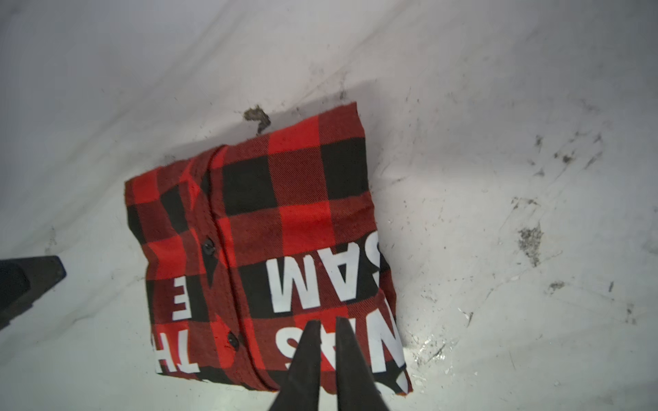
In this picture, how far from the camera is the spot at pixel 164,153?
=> 0.269 meters, roughly.
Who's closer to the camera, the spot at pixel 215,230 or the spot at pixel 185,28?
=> The spot at pixel 215,230, it seems.
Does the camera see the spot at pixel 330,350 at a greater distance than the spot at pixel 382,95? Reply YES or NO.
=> NO
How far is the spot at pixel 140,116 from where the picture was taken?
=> 0.278 meters.
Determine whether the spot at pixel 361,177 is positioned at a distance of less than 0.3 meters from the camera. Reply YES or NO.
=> YES
